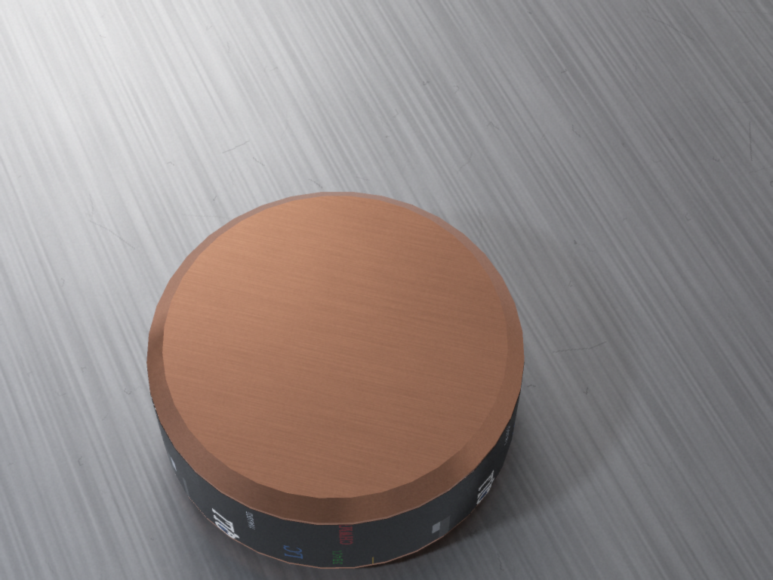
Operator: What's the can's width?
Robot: Approximately 83 millimeters
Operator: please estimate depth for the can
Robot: Approximately 336 millimeters
